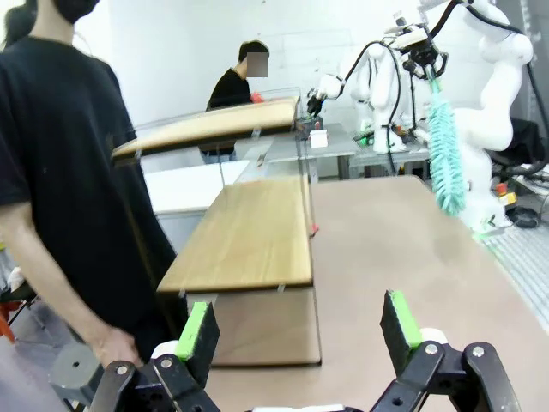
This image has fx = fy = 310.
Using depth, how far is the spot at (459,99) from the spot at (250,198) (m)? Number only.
3.64
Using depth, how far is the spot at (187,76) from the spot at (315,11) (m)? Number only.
1.60
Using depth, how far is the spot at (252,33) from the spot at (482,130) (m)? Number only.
3.07
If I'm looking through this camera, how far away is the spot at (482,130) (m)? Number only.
0.76
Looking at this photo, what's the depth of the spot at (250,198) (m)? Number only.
0.63
